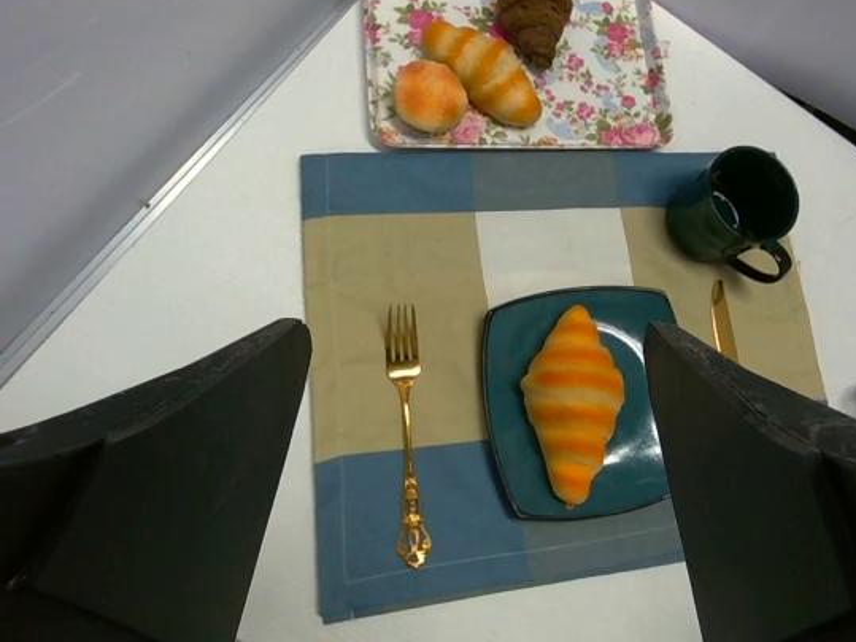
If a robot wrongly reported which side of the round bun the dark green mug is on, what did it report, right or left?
left
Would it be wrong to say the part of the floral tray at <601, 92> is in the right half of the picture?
no
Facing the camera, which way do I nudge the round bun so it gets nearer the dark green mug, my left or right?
left
